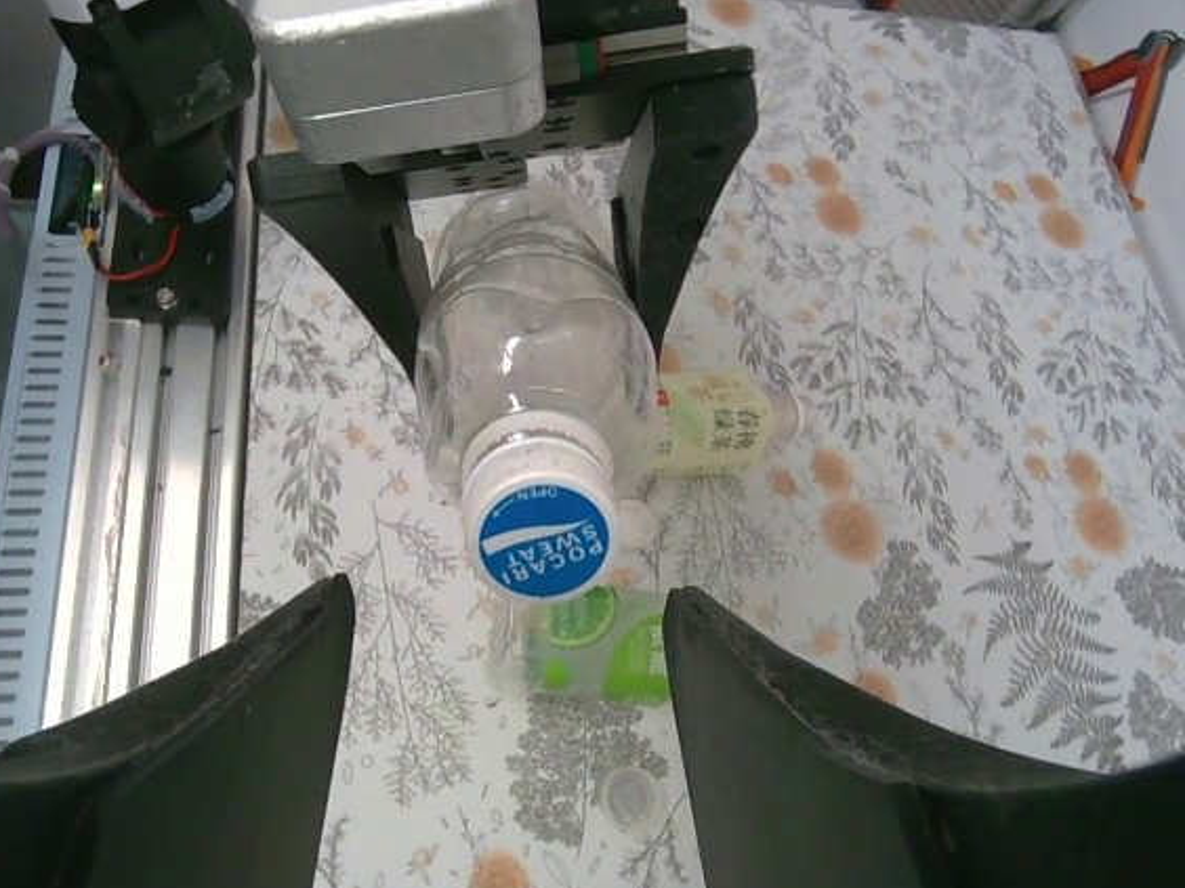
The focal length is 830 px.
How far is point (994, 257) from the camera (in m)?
0.650
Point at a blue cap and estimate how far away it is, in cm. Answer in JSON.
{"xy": [545, 521], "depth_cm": 15.2}
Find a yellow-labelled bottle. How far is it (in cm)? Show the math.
Pixel: (723, 427)
Opposite edges: (725, 366), (725, 473)
Apparent size = 473 − 366 = 107 px
True size ≈ 6.6 cm
Depth = focal length × true size / apparent size = 830 × 6.6 / 107 = 51.2 cm
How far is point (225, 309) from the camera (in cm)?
50.8
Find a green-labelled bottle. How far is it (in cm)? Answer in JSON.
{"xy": [608, 643], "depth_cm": 42.1}
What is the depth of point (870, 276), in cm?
61.8
